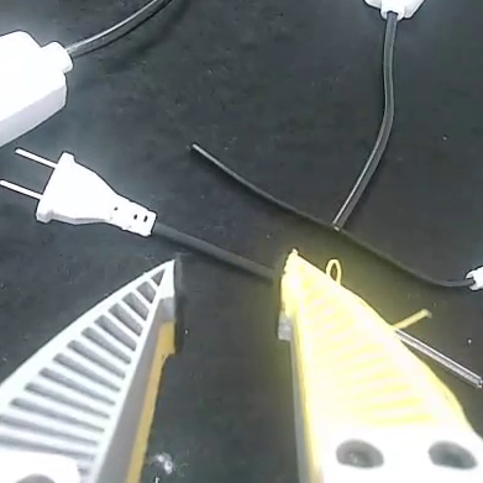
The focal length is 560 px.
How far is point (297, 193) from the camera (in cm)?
23.1
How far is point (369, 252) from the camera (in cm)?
22.8
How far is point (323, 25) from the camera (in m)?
0.278
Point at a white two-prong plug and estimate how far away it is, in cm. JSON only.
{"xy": [74, 197], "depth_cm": 19.5}
